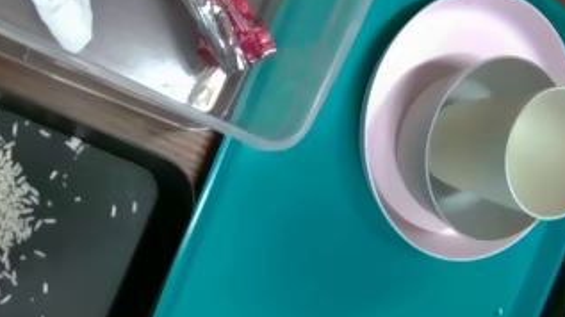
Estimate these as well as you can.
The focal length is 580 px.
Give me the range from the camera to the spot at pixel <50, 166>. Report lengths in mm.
310

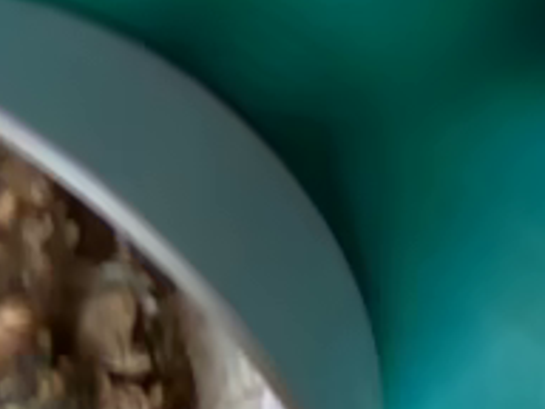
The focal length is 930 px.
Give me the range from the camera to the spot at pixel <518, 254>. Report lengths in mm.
111

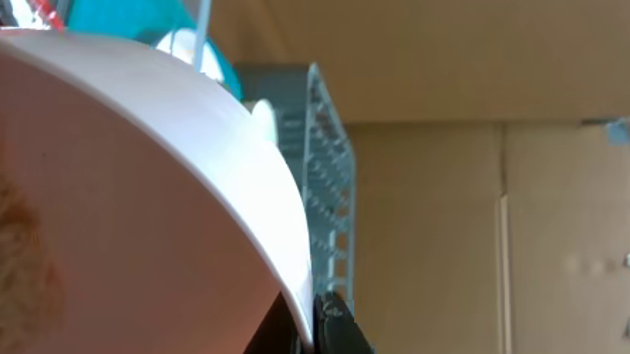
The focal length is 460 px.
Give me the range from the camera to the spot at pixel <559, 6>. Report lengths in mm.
686

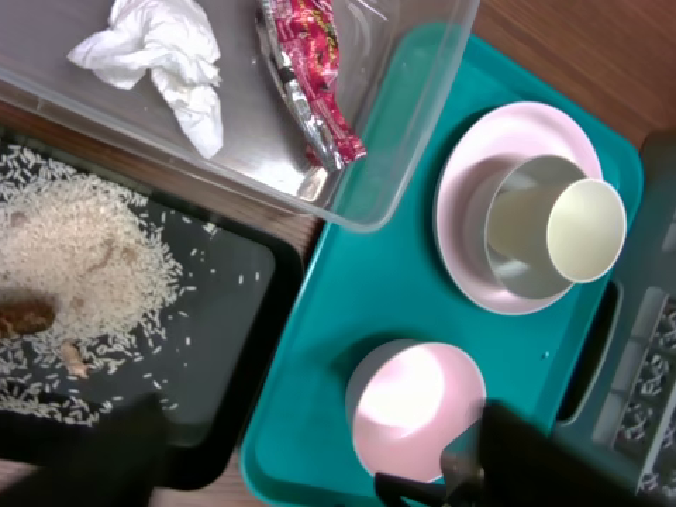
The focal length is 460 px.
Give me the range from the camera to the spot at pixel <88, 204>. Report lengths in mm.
295

